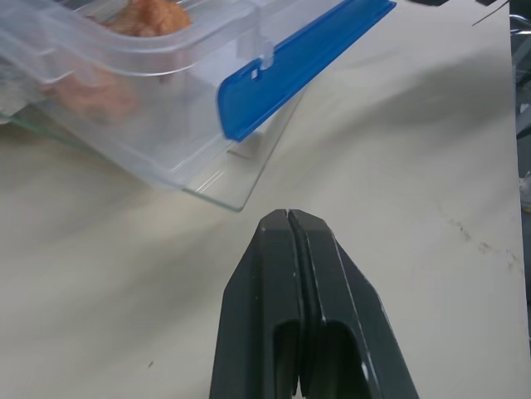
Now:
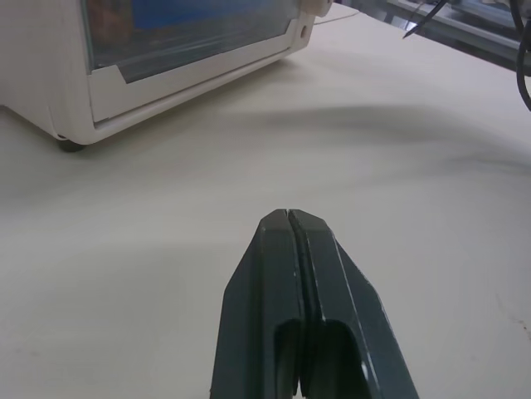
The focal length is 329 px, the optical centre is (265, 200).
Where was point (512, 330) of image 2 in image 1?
[457, 239]
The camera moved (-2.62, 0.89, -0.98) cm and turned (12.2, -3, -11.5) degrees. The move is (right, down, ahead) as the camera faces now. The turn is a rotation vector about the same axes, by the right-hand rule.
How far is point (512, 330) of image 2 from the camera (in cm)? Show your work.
Same point in image 1: (457, 239)
Lens distortion: small
Corrected for the turn = (457, 239) rotated by (-12.2, 3, 11.5) degrees = (474, 359)
Disparity in x = 474 - 512 = -38 px
Pixels from centre = 474 - 265 = 209 px
Depth = (focal length · move right - pixels from centre · move ahead) / disparity = (329 · (-2.62) - 209 · (-0.98)) / (-38) = (-861.98 - (-204.82)) / (-38) = -657.16 / (-38) = 17.3 cm
